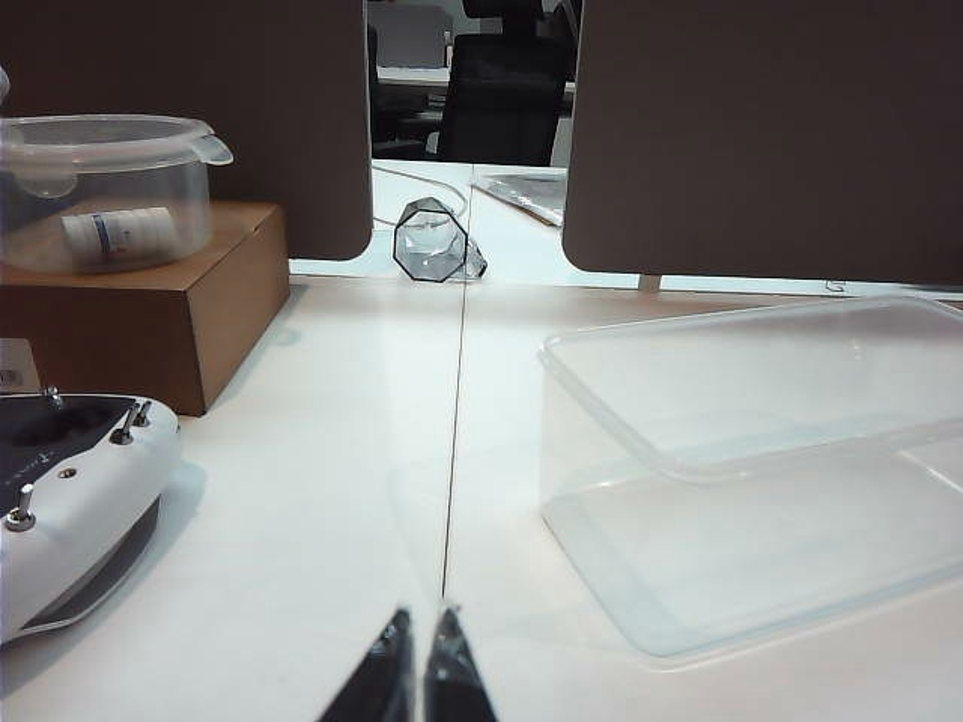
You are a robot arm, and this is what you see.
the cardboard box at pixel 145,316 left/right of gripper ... left
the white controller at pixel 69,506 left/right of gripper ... left
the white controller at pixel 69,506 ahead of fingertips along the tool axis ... 16 cm
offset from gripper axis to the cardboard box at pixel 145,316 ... left by 23 cm / down by 12 cm
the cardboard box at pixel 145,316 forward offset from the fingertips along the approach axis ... 35 cm
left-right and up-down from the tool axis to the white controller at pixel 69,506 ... left by 17 cm / down by 12 cm
